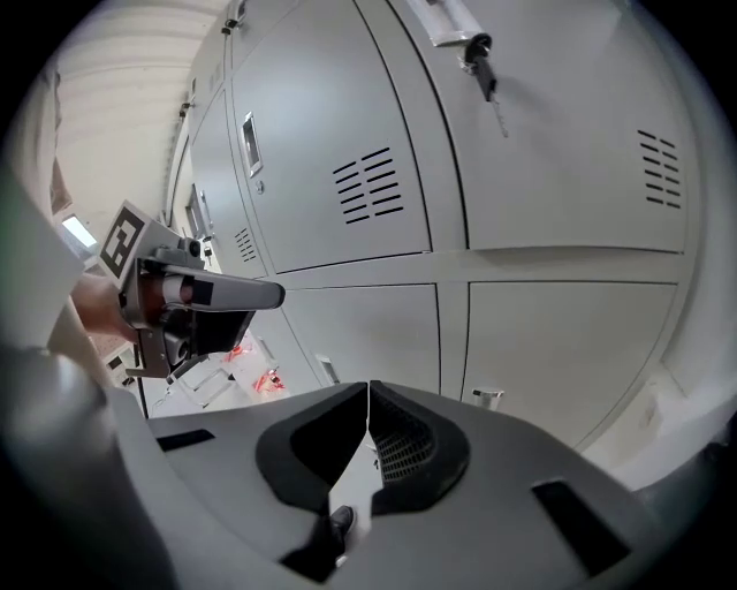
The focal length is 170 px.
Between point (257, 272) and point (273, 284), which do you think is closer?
point (273, 284)

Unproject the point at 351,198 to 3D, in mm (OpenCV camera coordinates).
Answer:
(-18, -100, 164)

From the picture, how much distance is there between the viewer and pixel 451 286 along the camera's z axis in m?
0.16

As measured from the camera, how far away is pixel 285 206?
21.0cm

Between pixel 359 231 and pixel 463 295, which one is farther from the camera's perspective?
pixel 359 231

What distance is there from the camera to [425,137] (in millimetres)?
109

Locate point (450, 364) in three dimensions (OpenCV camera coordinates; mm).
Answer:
(101, 85, 195)

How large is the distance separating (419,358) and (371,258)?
0.14 m

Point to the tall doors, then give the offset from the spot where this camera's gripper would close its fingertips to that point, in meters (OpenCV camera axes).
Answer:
[333,150], offset (-0.030, -0.203, 0.040)

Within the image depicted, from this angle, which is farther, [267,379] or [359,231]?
[267,379]

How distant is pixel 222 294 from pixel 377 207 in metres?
0.16

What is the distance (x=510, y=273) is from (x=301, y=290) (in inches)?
10.81

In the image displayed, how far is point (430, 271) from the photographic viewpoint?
16.1 cm

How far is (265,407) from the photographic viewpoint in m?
0.06

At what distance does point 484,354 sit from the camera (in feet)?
0.55

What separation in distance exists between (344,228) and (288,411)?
17.4cm

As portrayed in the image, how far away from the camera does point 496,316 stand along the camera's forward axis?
14.5 cm

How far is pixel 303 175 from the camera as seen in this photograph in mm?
176

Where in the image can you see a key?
[483, 70]
